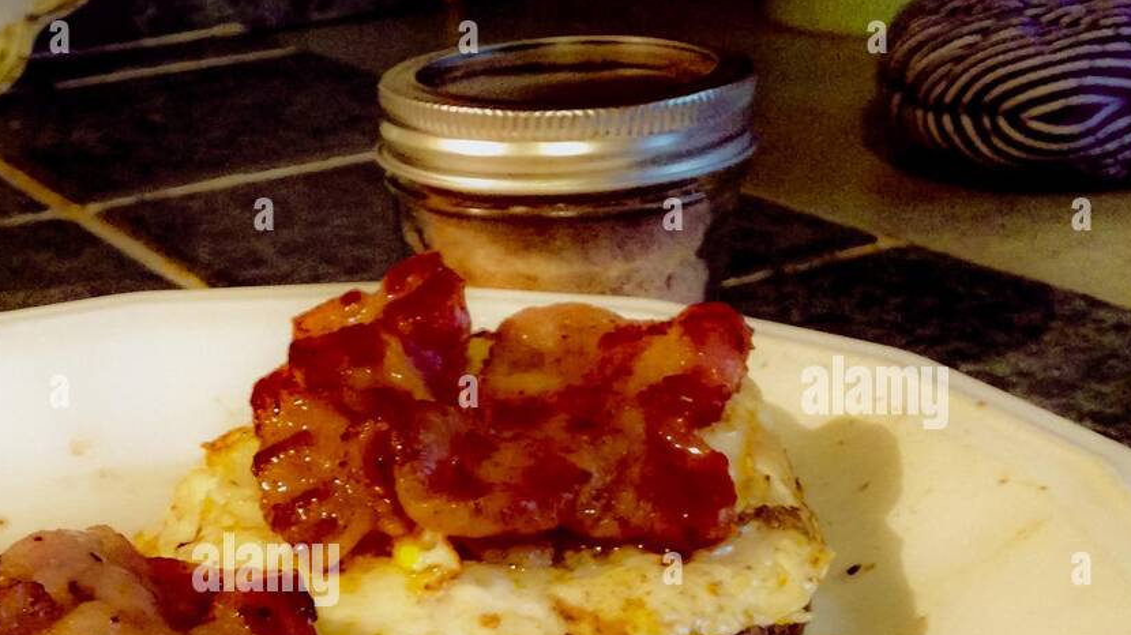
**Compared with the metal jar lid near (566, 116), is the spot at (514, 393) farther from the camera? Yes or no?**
no

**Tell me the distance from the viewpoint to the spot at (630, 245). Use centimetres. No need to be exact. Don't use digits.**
forty-three centimetres

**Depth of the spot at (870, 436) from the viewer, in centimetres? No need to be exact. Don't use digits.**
thirty-six centimetres

